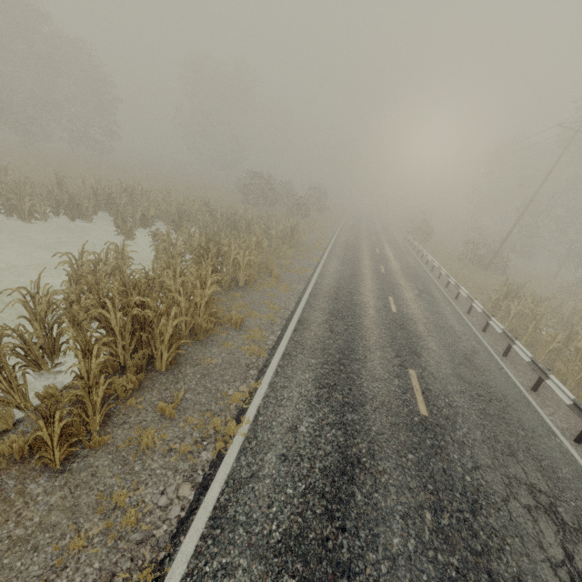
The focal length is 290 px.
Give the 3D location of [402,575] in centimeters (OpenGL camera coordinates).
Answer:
(142, -362, -371)

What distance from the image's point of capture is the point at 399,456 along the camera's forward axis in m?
5.39

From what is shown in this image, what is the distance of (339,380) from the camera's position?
7.09m

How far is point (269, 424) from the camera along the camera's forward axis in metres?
5.51

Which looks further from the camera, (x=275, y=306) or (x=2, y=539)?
(x=275, y=306)

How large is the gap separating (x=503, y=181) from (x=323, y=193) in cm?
2558

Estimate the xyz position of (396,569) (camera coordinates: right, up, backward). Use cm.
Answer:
(137, -359, -375)

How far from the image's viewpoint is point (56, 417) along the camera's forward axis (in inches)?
150

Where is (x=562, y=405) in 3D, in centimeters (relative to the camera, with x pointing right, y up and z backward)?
(826, -347, -885)

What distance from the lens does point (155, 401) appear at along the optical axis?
5621 millimetres

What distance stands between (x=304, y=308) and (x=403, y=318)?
409 centimetres

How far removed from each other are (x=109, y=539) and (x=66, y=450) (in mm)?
1326

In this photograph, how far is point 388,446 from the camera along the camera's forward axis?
5555 millimetres

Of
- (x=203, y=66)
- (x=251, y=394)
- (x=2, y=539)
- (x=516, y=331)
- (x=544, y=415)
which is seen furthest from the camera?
(x=203, y=66)

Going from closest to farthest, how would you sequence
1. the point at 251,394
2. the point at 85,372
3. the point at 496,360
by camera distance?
the point at 85,372, the point at 251,394, the point at 496,360

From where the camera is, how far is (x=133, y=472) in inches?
172

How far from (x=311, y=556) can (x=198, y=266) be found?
7.02m

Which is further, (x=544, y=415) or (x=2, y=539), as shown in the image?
(x=544, y=415)

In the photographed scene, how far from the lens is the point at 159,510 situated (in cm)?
398

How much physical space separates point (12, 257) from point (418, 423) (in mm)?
14838

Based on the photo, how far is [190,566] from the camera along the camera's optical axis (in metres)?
3.41

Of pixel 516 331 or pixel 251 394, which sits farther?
pixel 516 331
